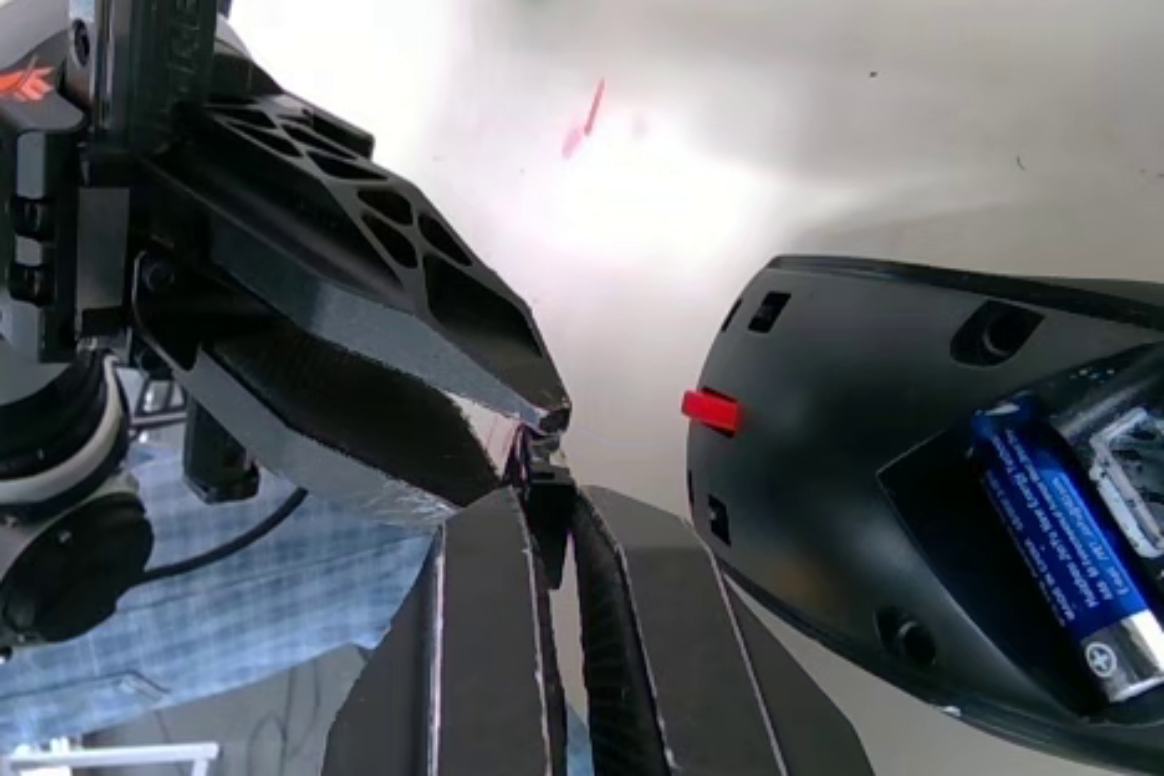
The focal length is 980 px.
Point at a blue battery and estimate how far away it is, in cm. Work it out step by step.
Pixel: (1068, 543)
Edge pixels: (992, 408), (1148, 687)
Size in the image = sqrt((1148 - 992)^2 + (687 - 408)^2) = 320 px
Actual size ≈ 3.6 cm
Distance from the camera = focal length * actual size / size in the image = 980 * 3.6 / 320 = 11.0 cm
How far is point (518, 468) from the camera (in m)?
0.11
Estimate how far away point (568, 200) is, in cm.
25.7
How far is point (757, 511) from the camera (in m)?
0.15
